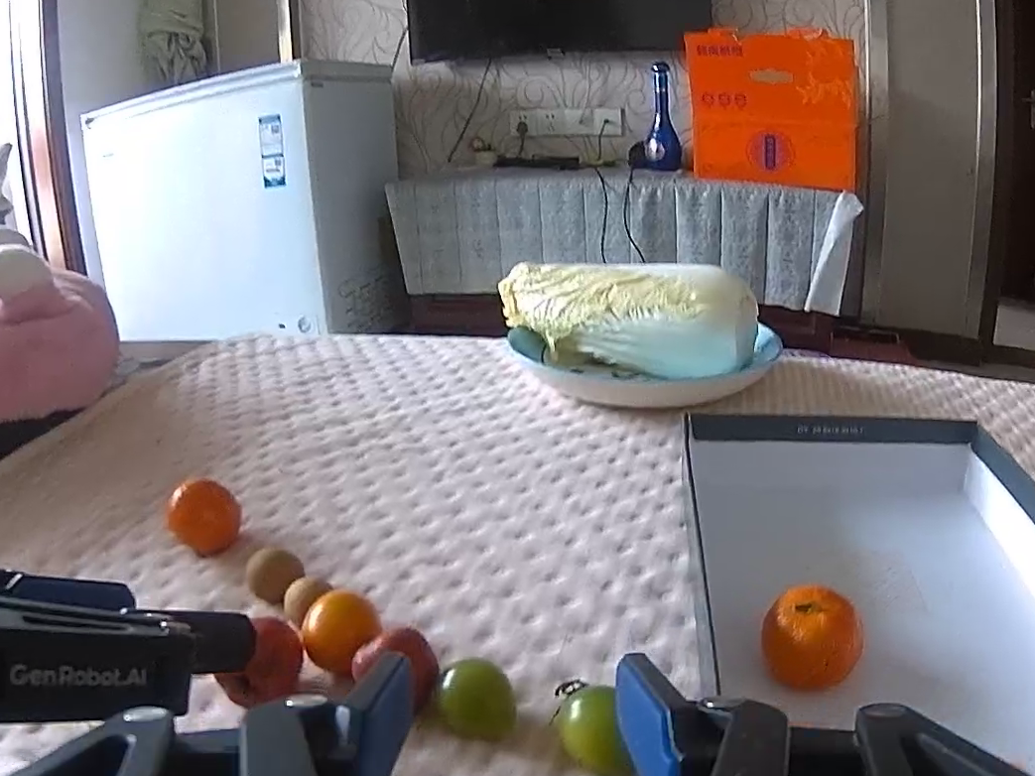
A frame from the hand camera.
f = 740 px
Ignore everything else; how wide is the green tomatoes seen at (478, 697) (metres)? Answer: About 0.028 m across.
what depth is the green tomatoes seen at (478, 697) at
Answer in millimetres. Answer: I'd say 238 mm.
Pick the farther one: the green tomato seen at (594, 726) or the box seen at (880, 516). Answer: The box sits farther back.
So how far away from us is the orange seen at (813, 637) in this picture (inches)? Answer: Maybe 9.2 in.
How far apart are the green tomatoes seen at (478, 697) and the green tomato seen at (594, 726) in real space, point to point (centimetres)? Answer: Best guess: 4.1 cm.
